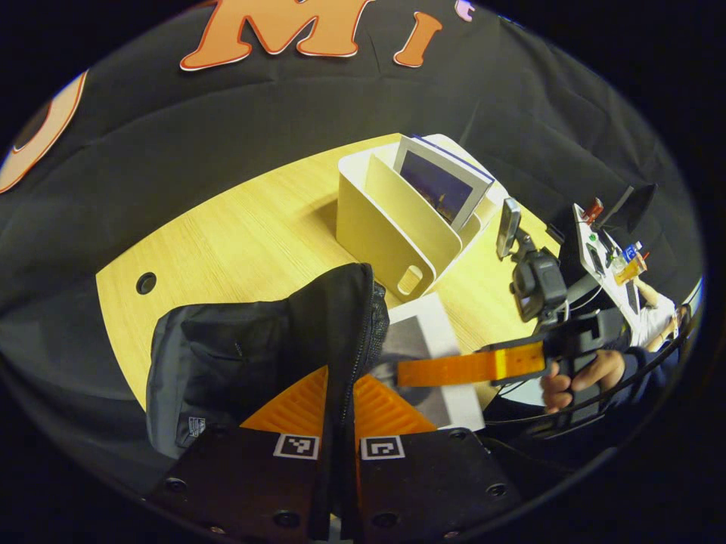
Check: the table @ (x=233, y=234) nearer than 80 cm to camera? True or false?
true
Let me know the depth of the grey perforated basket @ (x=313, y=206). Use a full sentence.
I can't tell, because I don't see any grey perforated basket.
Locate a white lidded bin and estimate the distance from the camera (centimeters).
I can't spot any white lidded bin.
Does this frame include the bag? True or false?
true
